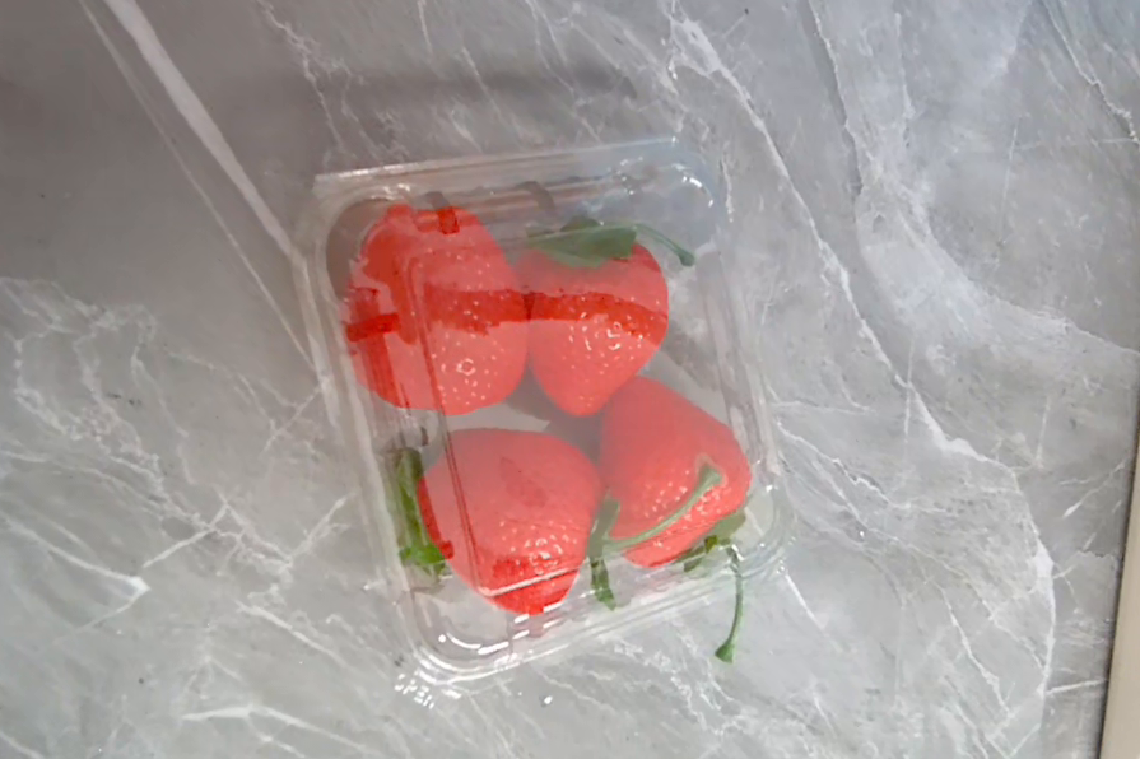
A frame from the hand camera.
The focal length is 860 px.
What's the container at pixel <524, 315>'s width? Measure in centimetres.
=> 11.7 centimeters.
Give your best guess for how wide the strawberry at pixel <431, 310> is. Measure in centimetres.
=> 3.7 centimeters.
